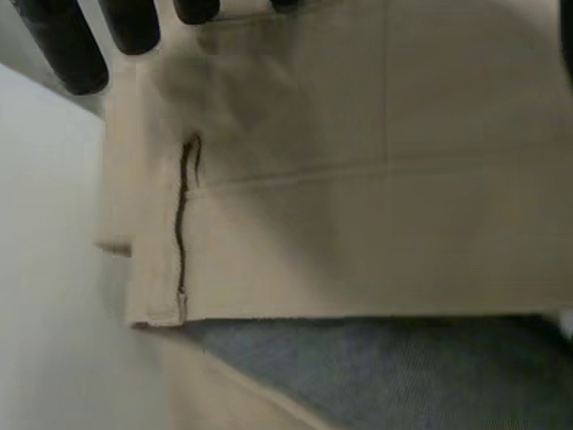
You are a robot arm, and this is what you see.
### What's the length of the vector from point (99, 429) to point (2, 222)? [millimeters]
157 mm

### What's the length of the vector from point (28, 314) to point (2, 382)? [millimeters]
49 mm

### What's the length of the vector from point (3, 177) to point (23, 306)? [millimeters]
103 mm

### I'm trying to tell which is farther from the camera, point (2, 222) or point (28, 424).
point (2, 222)

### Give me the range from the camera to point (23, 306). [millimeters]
376 mm

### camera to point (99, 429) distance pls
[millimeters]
365 mm

